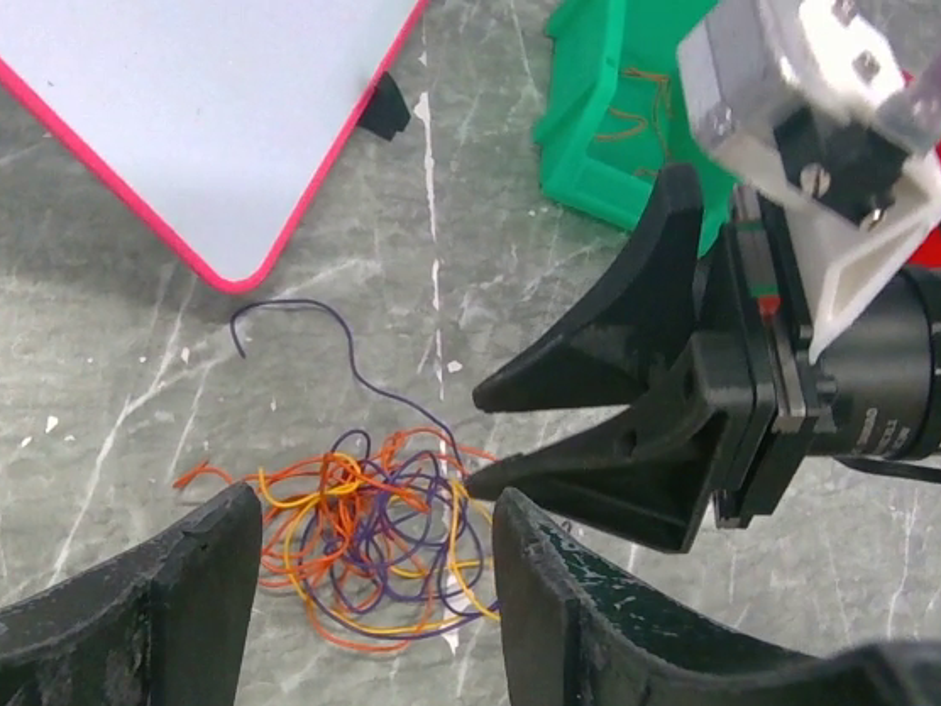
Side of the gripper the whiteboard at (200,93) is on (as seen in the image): left
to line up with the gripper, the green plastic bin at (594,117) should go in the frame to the left.
